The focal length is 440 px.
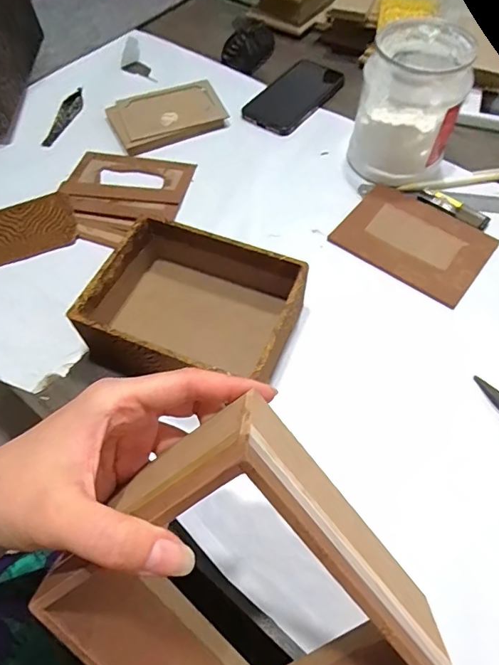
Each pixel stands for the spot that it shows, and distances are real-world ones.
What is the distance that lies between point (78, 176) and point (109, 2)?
1.375ft

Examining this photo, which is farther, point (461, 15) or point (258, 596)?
point (461, 15)

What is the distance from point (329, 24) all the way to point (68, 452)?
79.8cm

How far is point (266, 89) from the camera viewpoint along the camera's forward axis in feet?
2.17

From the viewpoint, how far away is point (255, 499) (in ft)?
1.24

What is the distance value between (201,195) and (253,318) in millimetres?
186

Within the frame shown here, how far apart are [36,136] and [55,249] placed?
0.21 meters

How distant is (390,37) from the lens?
49.3 centimetres

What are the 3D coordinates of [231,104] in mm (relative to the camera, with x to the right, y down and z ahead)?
(-26, -332, 644)

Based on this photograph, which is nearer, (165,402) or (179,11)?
(165,402)

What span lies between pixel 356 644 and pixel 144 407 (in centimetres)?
19.4

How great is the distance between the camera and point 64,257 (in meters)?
0.54

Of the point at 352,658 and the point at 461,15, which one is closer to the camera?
the point at 352,658

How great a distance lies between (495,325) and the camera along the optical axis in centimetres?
45.8

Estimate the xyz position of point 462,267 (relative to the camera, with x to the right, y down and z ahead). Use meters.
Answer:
(0.235, -0.071, 0.490)

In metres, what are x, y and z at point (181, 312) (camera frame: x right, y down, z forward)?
(-0.074, -0.022, 0.483)

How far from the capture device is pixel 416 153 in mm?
518

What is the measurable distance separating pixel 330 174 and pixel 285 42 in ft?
1.03

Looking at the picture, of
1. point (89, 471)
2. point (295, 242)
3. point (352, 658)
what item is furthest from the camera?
point (295, 242)

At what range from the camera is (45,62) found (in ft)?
2.36

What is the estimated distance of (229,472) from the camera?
0.584ft

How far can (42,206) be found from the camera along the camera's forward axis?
55.2 cm

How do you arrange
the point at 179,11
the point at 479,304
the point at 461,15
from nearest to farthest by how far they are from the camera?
the point at 479,304 → the point at 461,15 → the point at 179,11
